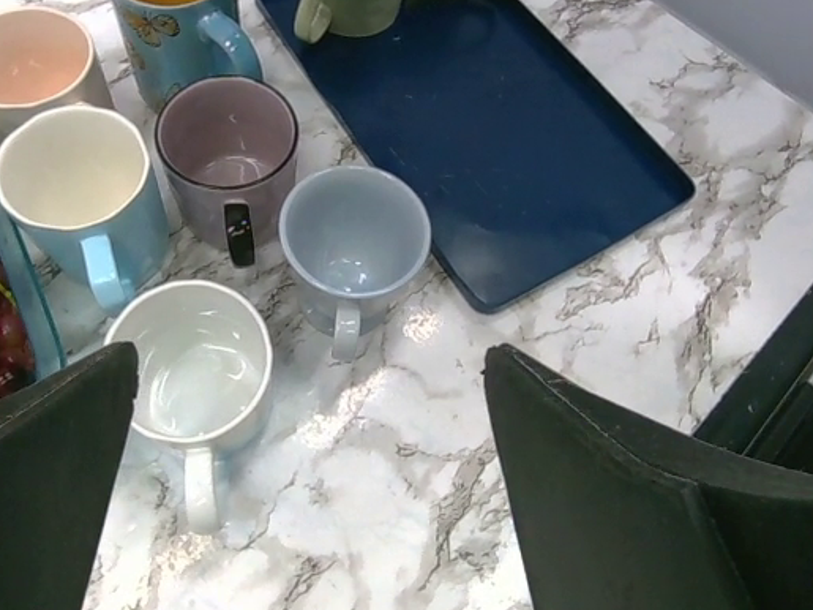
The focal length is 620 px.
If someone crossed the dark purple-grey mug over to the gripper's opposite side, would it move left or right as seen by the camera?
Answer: Right.
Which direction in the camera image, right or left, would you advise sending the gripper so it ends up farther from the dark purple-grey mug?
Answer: Right.
